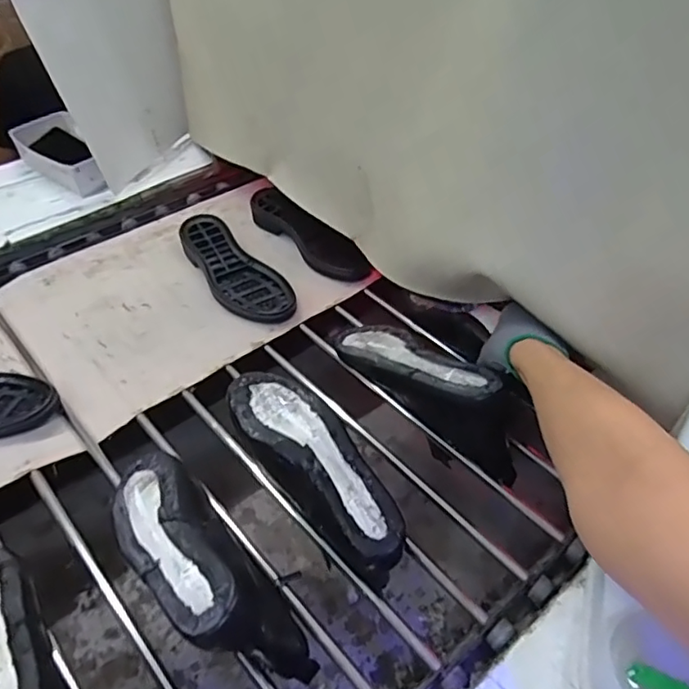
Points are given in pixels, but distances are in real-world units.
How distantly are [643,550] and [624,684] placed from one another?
7.31 inches

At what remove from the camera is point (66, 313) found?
810mm

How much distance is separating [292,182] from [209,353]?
0.300 m

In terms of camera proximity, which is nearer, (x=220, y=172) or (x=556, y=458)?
(x=556, y=458)

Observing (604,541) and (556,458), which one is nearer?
(604,541)

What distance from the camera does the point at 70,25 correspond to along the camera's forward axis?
0.838 metres

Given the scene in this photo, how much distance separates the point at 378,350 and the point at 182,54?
63.7cm

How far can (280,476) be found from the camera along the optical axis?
568 millimetres

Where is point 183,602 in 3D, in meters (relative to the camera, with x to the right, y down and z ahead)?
(-0.125, 0.202, 0.454)

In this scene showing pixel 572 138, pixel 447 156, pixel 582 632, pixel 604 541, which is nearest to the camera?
pixel 604 541

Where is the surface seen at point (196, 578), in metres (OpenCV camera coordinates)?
(-0.118, 0.188, 0.464)

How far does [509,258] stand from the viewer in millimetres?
622

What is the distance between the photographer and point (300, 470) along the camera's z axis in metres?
0.546

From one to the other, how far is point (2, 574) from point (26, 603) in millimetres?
48

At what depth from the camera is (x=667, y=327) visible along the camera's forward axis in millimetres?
506

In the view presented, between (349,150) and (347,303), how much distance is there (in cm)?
21.3

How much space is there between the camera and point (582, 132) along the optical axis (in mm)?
509

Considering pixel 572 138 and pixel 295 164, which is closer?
pixel 572 138

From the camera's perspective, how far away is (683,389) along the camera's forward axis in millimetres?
511

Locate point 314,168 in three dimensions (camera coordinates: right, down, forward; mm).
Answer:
(-41, -246, 806)

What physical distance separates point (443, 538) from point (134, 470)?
384mm

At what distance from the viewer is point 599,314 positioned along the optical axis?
1.839 feet

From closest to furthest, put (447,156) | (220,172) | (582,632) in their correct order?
(582,632)
(447,156)
(220,172)
